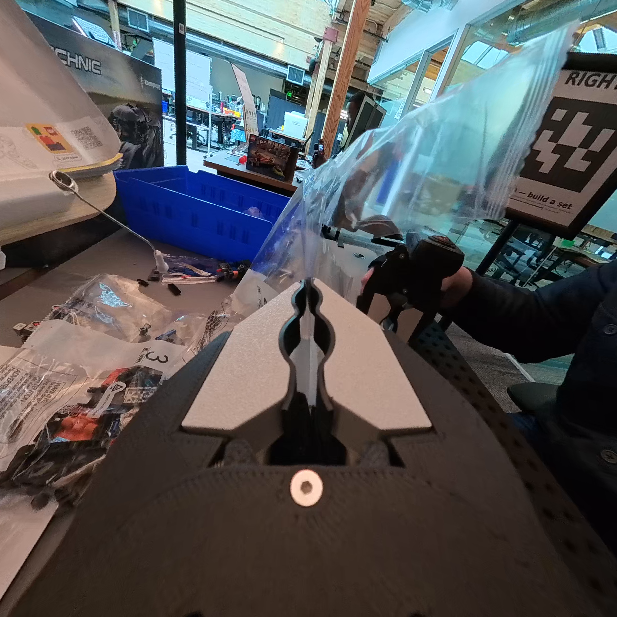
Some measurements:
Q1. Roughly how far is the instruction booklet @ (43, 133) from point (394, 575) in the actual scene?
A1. Approx. 9.8 inches

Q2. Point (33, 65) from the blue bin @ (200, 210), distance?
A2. Approx. 10.8 inches

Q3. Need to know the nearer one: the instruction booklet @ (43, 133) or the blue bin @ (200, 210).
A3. The instruction booklet

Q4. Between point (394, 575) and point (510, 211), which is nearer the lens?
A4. Point (394, 575)

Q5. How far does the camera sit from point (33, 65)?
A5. Approx. 6.1 inches

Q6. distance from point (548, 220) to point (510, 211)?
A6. Approx. 3.1 inches

